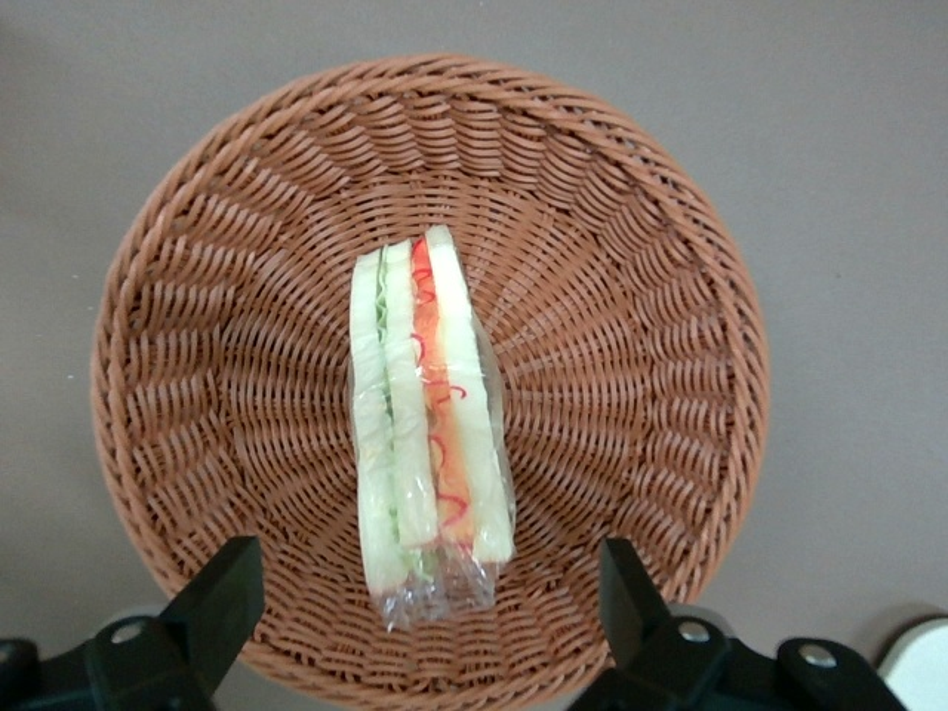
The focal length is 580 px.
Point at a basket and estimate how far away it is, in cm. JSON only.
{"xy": [622, 252], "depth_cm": 27.4}
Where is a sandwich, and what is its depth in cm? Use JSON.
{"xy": [425, 446], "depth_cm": 19.5}
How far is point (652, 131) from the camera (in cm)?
28.6
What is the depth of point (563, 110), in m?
0.233
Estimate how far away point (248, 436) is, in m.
0.293
